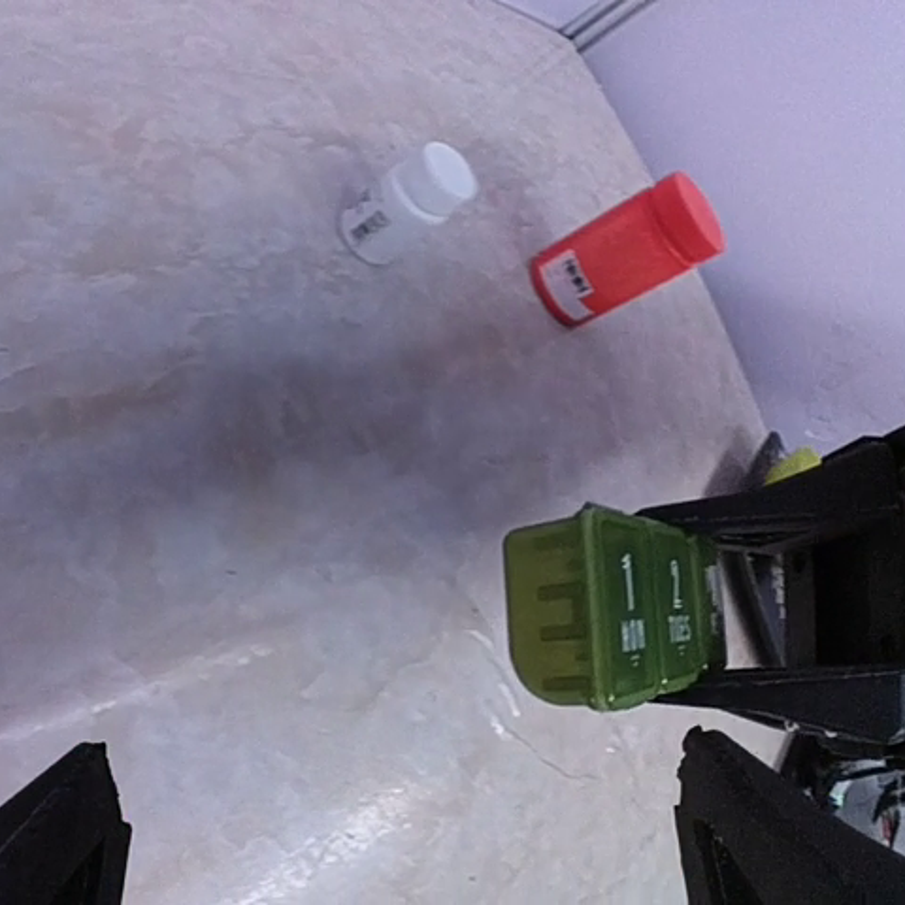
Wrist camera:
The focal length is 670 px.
[request] The small white bottle at pixel [419, 193]: nearer than 5.7in to the end effector's fingertips? (yes/no)
[reply] No
[request] Compute the displacement from the fingertips to the red-orange bottle at pixel [662, 230] in the end-effector frame. Round it.
[reply] 6in to the right / 2in up / 11in forward
